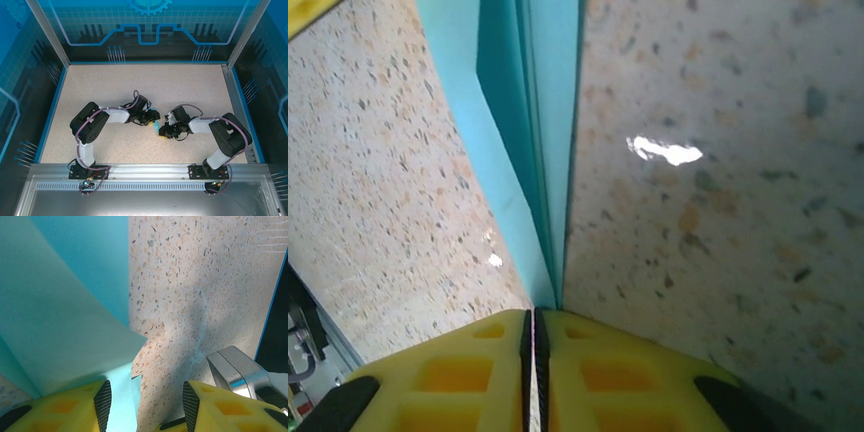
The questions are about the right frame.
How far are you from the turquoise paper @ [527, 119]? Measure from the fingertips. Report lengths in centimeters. ~4.7 cm
